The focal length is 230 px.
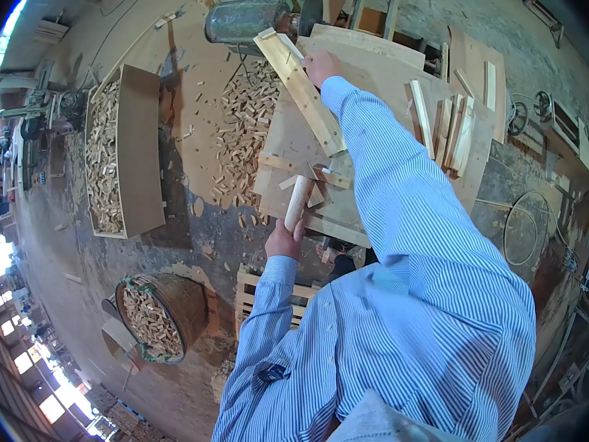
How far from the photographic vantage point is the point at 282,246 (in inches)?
22.30

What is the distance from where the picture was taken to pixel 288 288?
527mm

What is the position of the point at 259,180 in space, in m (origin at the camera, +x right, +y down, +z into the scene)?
(-0.096, -0.112, 0.619)

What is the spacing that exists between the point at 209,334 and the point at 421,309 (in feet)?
7.49

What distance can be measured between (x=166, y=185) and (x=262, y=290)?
1583 mm

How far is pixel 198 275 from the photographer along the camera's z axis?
5.853 feet

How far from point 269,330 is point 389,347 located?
298 mm

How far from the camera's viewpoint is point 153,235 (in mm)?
1844

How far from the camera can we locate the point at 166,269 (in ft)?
6.01

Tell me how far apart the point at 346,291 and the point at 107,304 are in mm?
2720

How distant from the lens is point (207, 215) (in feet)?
5.39

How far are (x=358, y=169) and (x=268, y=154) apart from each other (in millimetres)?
301

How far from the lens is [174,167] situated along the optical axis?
1.62 metres

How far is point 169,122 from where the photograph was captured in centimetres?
153.4

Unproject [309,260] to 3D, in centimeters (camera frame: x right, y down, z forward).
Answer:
(10.6, 27.7, 156.1)

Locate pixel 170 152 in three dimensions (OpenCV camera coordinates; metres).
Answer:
(-1.011, -0.558, 1.599)

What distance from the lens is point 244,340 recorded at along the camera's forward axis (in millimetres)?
416
